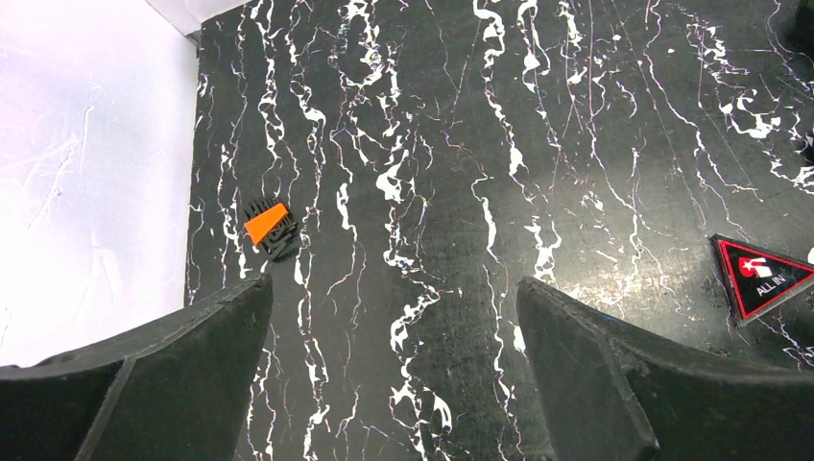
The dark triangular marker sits three hundred two millimetres from the gripper's fingertips.
